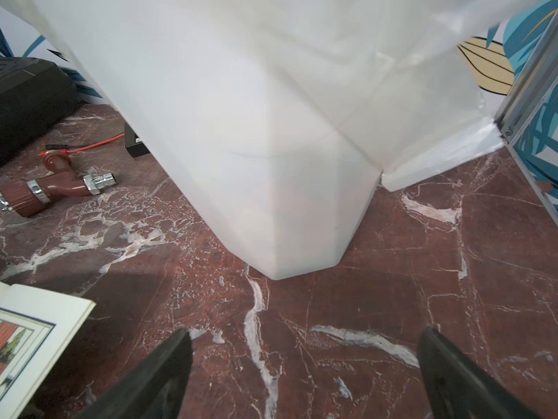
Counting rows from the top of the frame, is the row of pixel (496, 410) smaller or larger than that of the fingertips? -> larger
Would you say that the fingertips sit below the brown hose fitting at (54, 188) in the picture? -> yep
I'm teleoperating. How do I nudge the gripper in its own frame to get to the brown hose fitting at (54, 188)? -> 306 mm left / 22 mm down / 198 mm forward
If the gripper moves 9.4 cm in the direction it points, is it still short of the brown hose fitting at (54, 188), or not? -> yep
